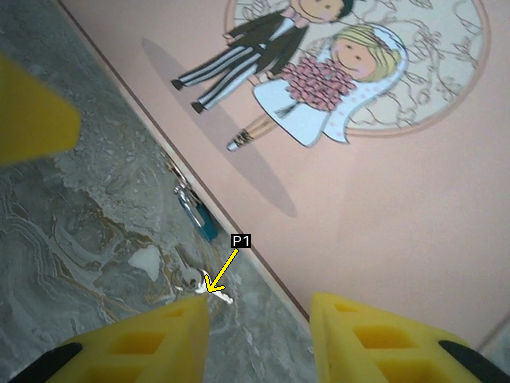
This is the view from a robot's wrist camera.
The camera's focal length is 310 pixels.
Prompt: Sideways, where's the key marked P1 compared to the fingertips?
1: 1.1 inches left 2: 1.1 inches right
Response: 1

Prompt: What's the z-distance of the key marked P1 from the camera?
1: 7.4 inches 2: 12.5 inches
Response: 1

